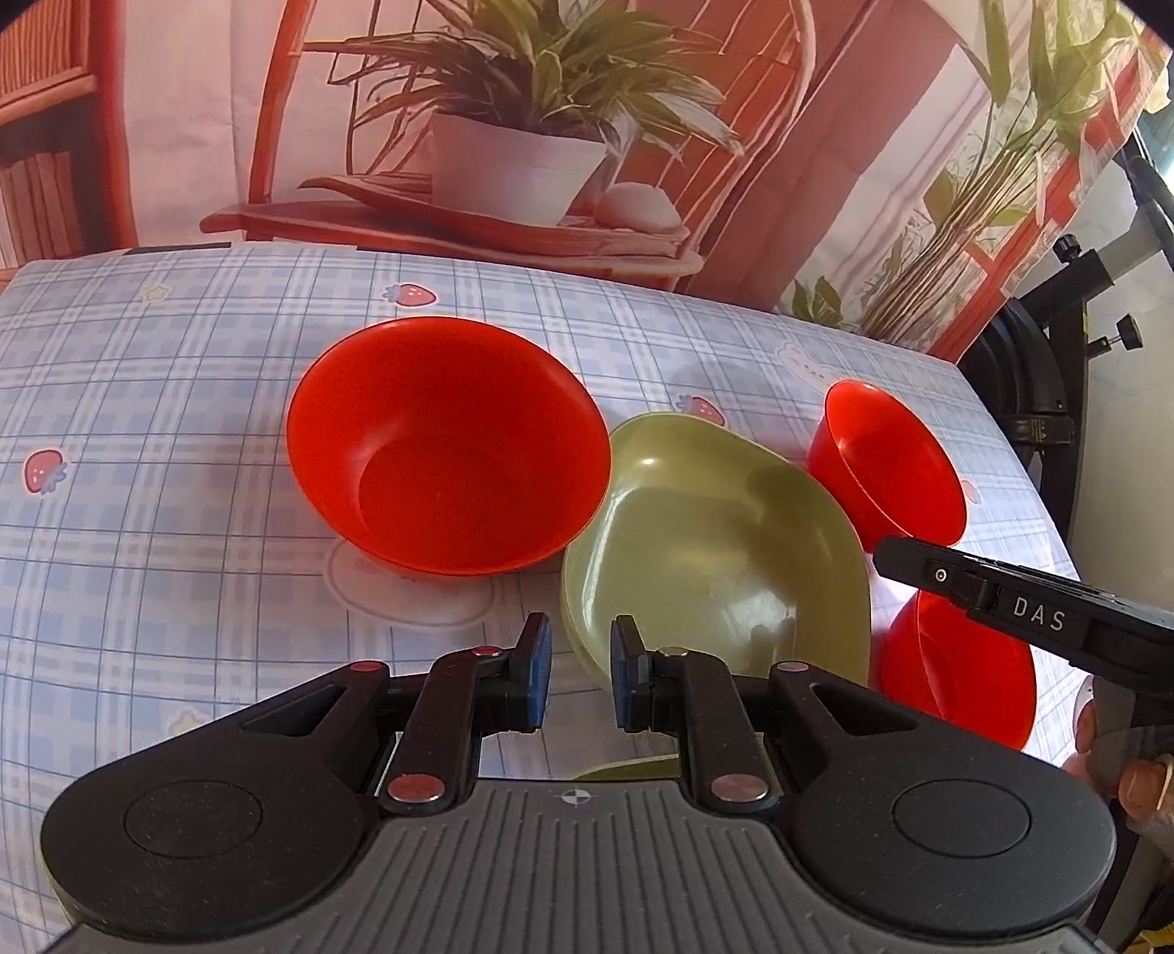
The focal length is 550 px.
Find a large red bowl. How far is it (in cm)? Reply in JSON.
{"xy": [446, 445], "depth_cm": 23.3}
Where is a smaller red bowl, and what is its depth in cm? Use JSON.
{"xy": [890, 475], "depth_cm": 32.3}
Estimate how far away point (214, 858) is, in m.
0.040
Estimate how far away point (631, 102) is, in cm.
34.2
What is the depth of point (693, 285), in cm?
53.9
